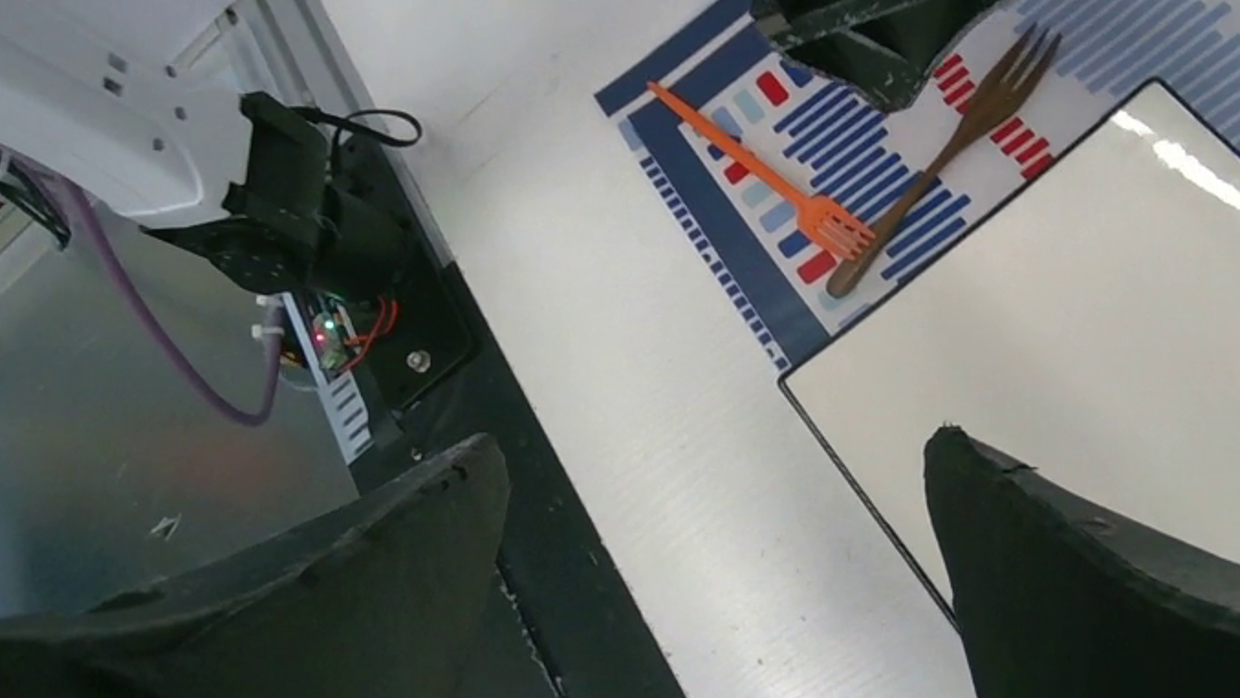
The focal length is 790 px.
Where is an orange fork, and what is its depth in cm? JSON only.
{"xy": [834, 228], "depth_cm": 40.4}
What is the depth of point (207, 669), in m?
0.063
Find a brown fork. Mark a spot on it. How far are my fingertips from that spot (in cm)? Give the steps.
Where the fingertips would meet: at (718, 448), depth: about 14.9 cm
Brown fork: at (1011, 79), depth: about 38.7 cm
Ahead = object depth - fingertip depth = 38.7 - 14.9 = 23.8 cm
Right of the fingertips: about 14.2 cm
Down from the fingertips: about -15.2 cm
Straight-line distance = sqrt(ahead^2 + right^2 + down^2) = sqrt(23.8^2 + 14.2^2 + (-15.2)^2) = 31.6 cm
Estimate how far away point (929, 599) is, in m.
0.353
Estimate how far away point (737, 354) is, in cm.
41.1
